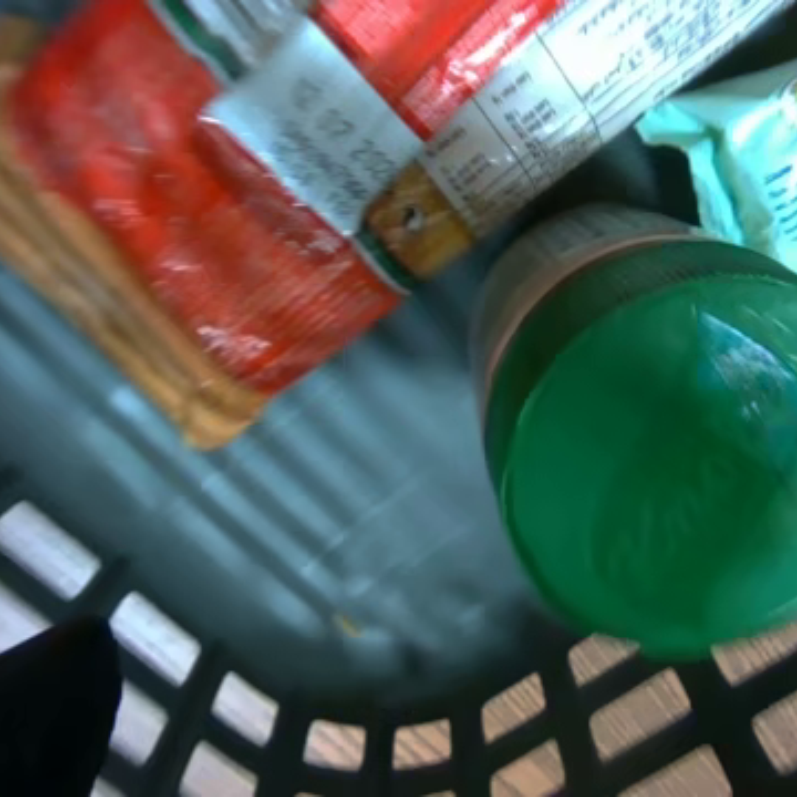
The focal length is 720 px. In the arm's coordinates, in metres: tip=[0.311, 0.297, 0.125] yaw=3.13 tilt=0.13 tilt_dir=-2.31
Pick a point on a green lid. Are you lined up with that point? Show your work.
Green lid: at (702, 410)
Going straight down, the gripper lands at: (451, 390)
Gap right in the picture: about 0.036 m
Gap up in the picture: about 0.025 m (measured parallel to the ground, though from here the point appears below the landing spot)
Picture right, in the arm's axes = (cos(yaw), sin(yaw)) = (cos(3.13), sin(3.13)) = (-1.000, 0.012)
Picture up, in the arm's axes = (-sin(yaw), cos(yaw)) = (-0.012, -1.000)
Move = gap right * picture right + gap up * picture up = 0.036 * (-1.000, 0.012) + 0.025 * (-0.012, -1.000) = (-0.036, -0.025) m
Target = tip + move = (0.311, 0.297) + (-0.036, -0.025) = (0.275, 0.272) m
Distance to move = sqrt((-0.036)^2 + (-0.025)^2) = 0.044 m
Lined up (within 0.02 m)? 0.044 >= 0.02, so no
